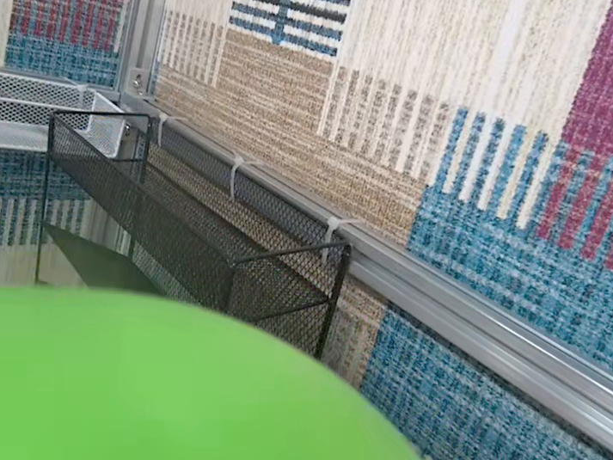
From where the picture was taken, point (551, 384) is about 14.7in away.
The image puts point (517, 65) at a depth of 16.4in.
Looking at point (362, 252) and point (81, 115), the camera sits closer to point (362, 252).
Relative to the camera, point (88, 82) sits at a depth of 27.7in.
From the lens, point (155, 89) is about 28.1in away.
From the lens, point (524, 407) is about 17.2in away.
